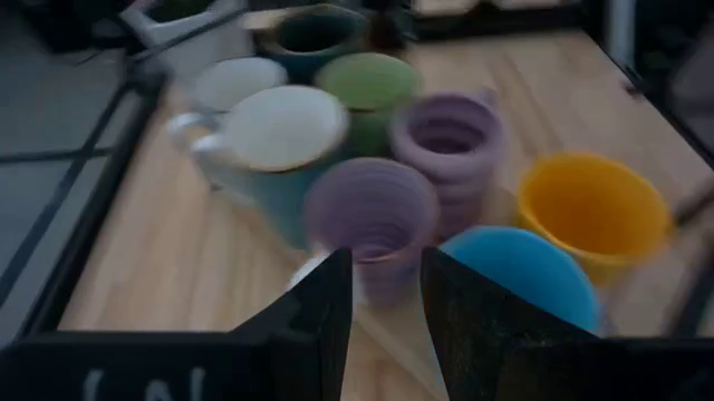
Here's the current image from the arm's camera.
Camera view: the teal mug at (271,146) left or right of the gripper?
left
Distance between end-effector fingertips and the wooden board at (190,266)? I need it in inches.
12.9 in
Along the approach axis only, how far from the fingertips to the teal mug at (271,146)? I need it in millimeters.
153 mm
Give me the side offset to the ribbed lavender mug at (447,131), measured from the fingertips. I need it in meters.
0.064 m to the right
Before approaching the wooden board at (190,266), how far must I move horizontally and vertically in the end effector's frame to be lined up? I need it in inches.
7.4 in to the left / 5.3 in down
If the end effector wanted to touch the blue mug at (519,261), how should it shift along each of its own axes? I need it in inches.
3.6 in to the right / 2.3 in down / 4.3 in forward
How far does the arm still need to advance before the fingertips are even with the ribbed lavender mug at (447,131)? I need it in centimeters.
21.3 cm
